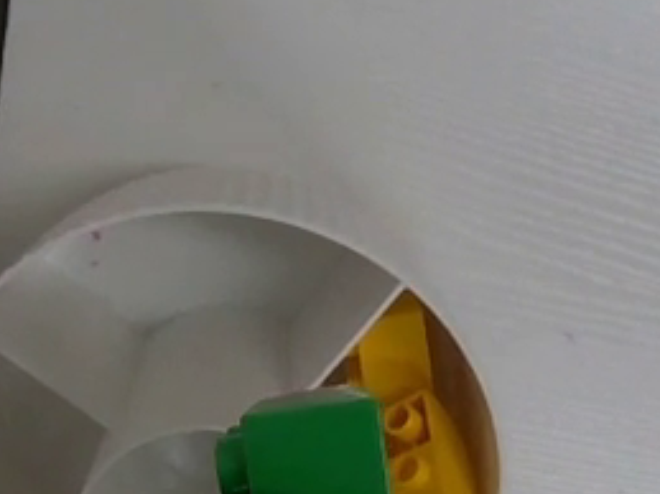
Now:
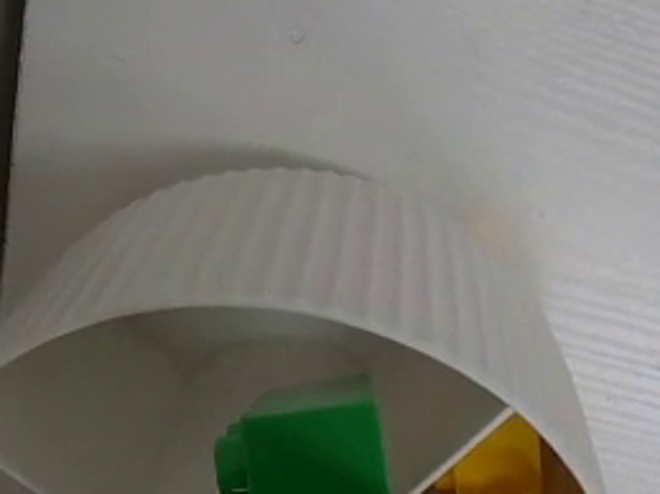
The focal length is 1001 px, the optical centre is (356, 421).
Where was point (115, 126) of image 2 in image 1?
[73, 157]
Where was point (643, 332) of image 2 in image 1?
[500, 305]
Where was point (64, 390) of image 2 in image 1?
[50, 327]
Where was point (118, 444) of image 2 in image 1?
[93, 369]
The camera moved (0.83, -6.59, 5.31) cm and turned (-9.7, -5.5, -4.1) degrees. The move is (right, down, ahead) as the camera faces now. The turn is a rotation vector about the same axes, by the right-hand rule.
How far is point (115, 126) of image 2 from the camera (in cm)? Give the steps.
In image 1: (73, 157)
Lens distortion: small
Without the rotation = (73, 157) rotated by (9.7, 5.5, 4.1) degrees = (186, -44)
Shift in y = -44 - 126 = -170 px
Pixels from centre = -44 - 421 = -465 px
Depth = (focal length × move down - pixels from centre × move ahead) / shift = (1001 × (-6.59) - (-465) × 5.31) / (-170) = (-6596.59 - (-2469.15)) / (-170) = -4127.44 / (-170) = 24.3 cm
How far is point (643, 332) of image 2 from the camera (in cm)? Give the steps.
In image 1: (500, 305)
Lens distortion: small
Without the rotation = (500, 305) rotated by (9.7, 5.5, 4.1) degrees = (621, 139)
Shift in y = 139 - 332 = -193 px
Pixels from centre = 139 - 421 = -282 px
Depth = (focal length × move down - pixels from centre × move ahead) / shift = (1001 × (-6.59) - (-282) × 5.31) / (-193) = (-6596.59 - (-1497.42)) / (-193) = -5099.17 / (-193) = 26.4 cm
